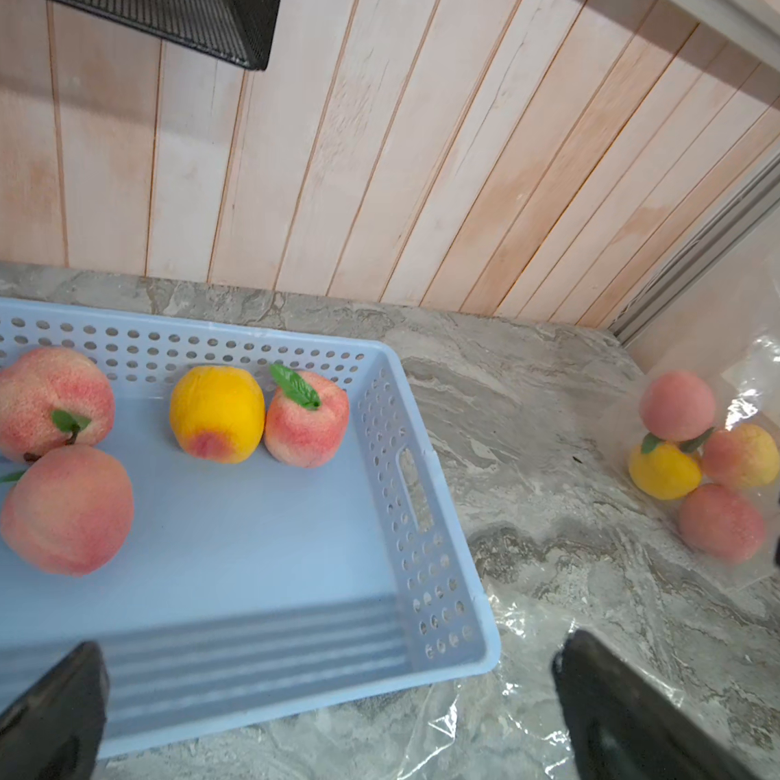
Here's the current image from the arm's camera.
(1) The yellow fruit at x=216, y=412 — how wide is it in reality?
Solution: About 7.0 cm across.
(2) Let me know the depth of the orange-red peach at x=65, y=515.
Solution: The depth is 25.8 cm.
(3) Give me the depth of the pink peach at x=302, y=432.
Solution: 36.0 cm from the camera.
(4) Based on this photo, what's the distance between the orange-red peach at x=65, y=515 and the yellow fruit at x=216, y=412?
Solution: Roughly 11.4 cm in a straight line.
